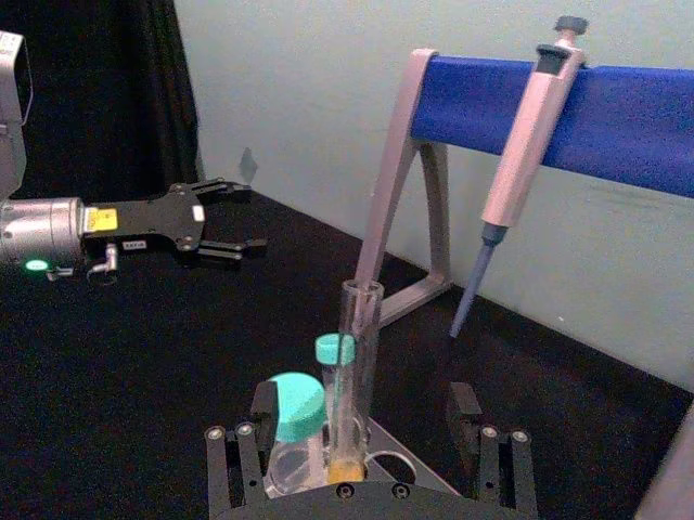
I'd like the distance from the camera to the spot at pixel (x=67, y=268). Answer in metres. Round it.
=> 0.36
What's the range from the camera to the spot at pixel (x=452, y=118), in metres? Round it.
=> 0.35
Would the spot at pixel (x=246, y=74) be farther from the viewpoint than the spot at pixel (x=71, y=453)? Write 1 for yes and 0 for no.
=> 1
